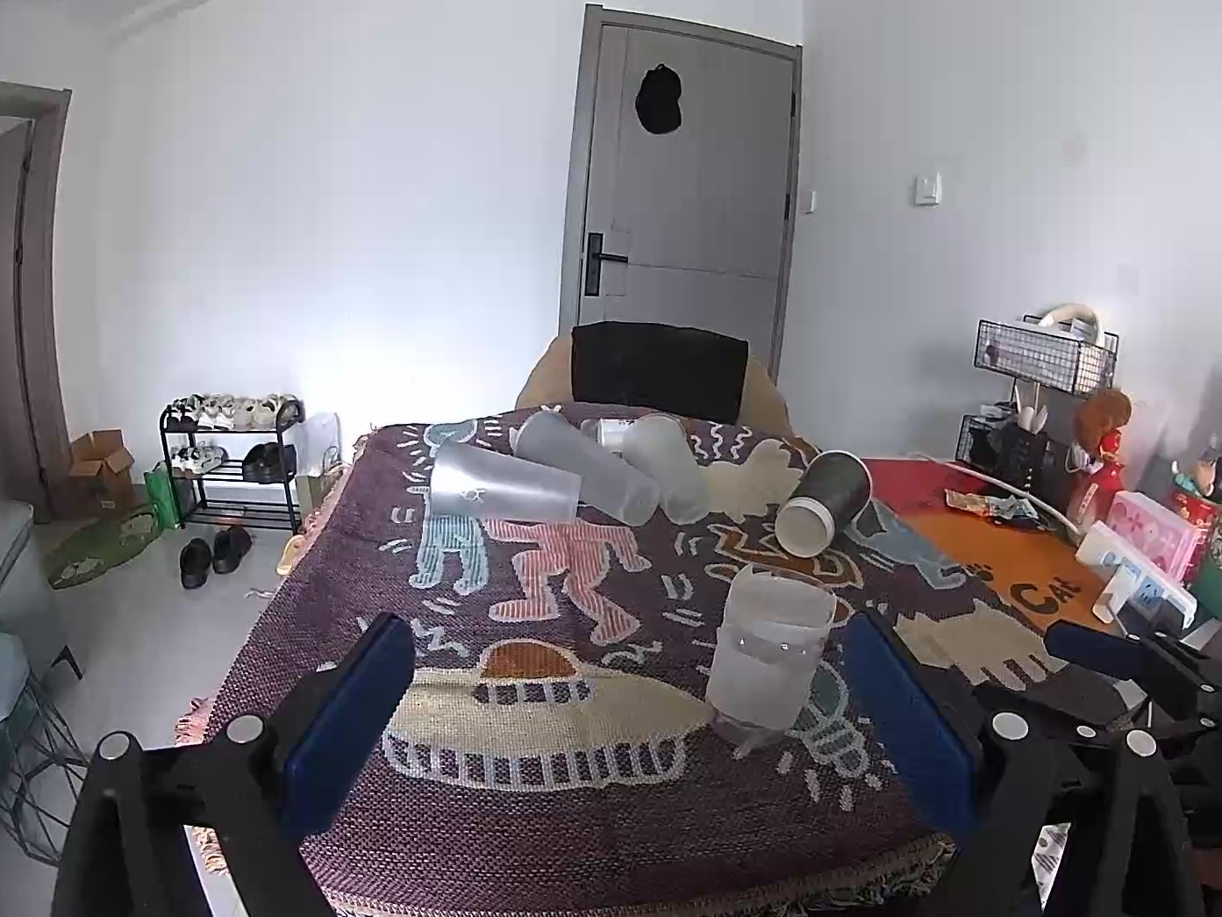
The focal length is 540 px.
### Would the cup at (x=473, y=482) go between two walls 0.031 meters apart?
nope

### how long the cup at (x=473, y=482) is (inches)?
about 6.3 inches

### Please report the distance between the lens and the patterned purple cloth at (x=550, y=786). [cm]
about 27.4 centimeters

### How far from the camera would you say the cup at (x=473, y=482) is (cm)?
about 54.5 centimeters

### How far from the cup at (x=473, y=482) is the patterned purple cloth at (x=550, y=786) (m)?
about 0.340 meters

